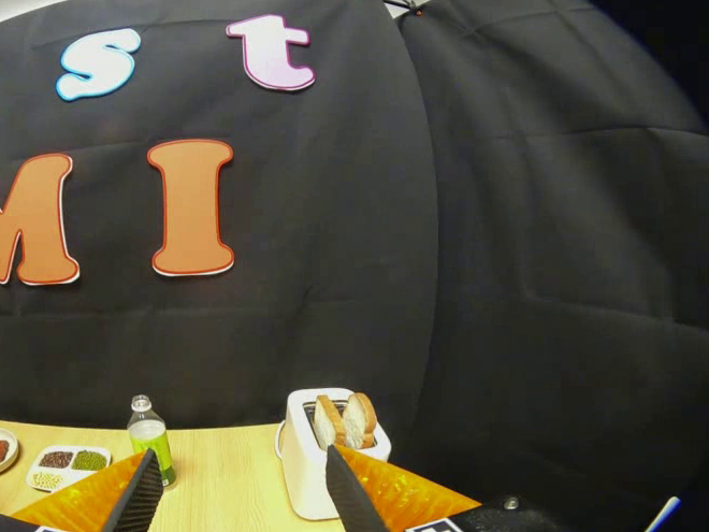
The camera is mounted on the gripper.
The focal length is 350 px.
Query: Give me the range from the camera to the point at (x=281, y=333). Tell me briefly.
Result: Roughly 0.707 m.
Query: Give me the range from the camera to the toaster at (x=315, y=471). Tell me briefly.
Result: Roughly 0.365 m.
Query: Give me the range from the camera to the bottle at (x=150, y=439). Tell me briefly.
Result: Roughly 0.387 m.
Query: Give me the range from the camera to the point at (x=241, y=49). Tell me briefly.
Result: Roughly 0.620 m.
Query: Give me the range from the camera to the point at (x=277, y=489). Tell me briefly.
Result: Roughly 0.452 m.
Query: Give me the range from the camera to the point at (x=512, y=174). Tell me briefly.
Result: Roughly 0.663 m.
Query: quick q: the point at (x=28, y=166) under 1 m from the cam? Write 1 for yes and 0 for no.
Result: 1
